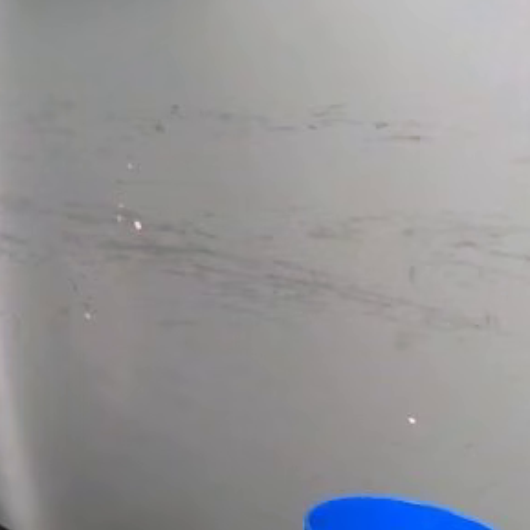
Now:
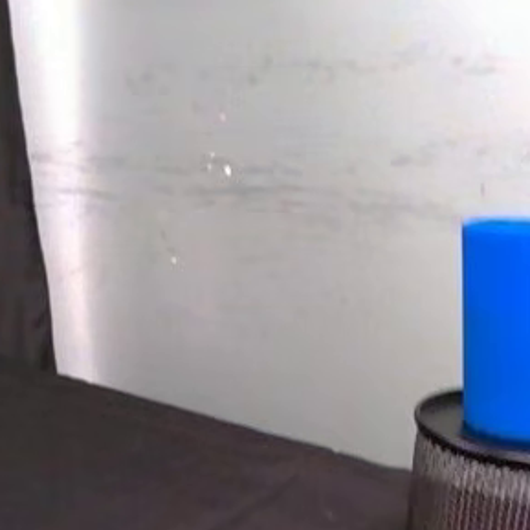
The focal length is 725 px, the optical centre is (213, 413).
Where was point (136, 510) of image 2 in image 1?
out of view
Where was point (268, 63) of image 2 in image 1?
[175, 110]
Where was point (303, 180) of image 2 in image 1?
[217, 244]
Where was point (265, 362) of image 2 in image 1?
[185, 434]
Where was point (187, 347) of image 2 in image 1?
[106, 409]
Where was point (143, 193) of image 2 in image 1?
[52, 241]
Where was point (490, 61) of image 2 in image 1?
[417, 129]
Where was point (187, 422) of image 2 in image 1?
out of view
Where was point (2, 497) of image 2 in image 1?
out of view
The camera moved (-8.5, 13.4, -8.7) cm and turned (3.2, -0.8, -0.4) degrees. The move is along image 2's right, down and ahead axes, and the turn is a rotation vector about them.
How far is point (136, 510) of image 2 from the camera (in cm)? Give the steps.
In image 1: out of view, so can't triangulate
Estimated depth ≈ 43.0 cm
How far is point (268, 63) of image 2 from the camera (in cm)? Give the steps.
In image 1: (175, 110)
Lens distortion: small
Corrected for the turn = (175, 110) rotated by (-3.2, 0.8, 0.4) degrees = (188, 156)
Shift in y = 156 - 63 = 93 px
Pixels from centre = 156 - 413 = -257 px
Depth = (focal length × move down - pixels from centre × move ahead) / shift = (725 × 13.4 - (-257) × (-8.7)) / 93 = (9715 - 2235.9) / 93 = 7479.1 / 93 = 80.4 cm
